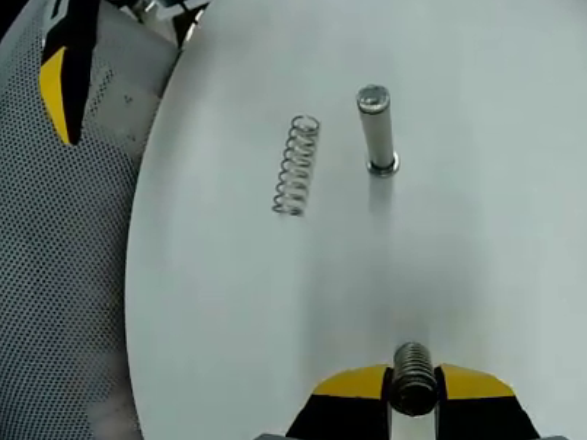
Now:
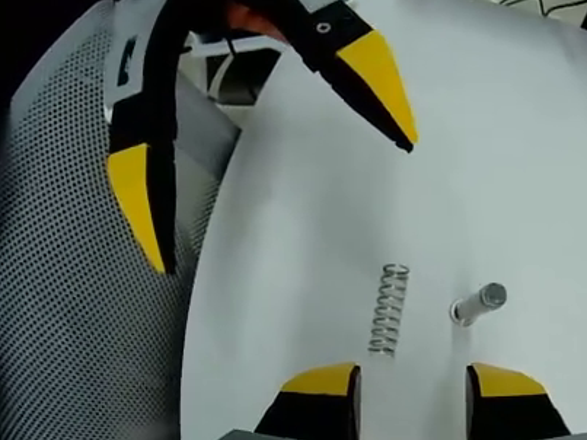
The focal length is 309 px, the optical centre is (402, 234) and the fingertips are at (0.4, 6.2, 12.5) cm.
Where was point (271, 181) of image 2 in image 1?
[204, 86]
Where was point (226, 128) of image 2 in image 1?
[170, 55]
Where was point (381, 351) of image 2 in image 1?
[289, 212]
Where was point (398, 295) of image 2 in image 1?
[308, 150]
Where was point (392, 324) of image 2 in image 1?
[300, 180]
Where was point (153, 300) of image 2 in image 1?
[103, 216]
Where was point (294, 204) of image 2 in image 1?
[225, 101]
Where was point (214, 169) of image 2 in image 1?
[158, 90]
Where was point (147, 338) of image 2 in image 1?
[97, 254]
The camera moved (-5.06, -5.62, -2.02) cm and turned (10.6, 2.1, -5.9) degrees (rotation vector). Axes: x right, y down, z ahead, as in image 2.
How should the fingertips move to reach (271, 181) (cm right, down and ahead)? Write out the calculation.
Match in image 1: (204, 86)
Lens distortion: too large to triangulate
Depth ≈ 20.9 cm
Right of the camera ≈ -9.5 cm
Down from the camera ≈ -3.9 cm
From the fingertips = (right, down, depth) − fingertips = (-9.5, -3.9, 20.9) − (0.4, 6.2, 12.5) = (-9.9, -10.1, 8.4) cm
Between the fingers? no
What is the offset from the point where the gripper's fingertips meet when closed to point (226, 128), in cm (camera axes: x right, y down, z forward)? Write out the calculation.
Match in image 1: (170, 55)
Lens distortion: too large to triangulate
Depth ≈ 21.3 cm
Right of the camera ≈ -14.4 cm
Down from the camera ≈ -8.6 cm
From the fingertips = (right, down, depth) − fingertips = (-14.4, -8.6, 21.3) − (0.4, 6.2, 12.5) = (-14.8, -14.8, 8.8) cm
Between the fingers? no
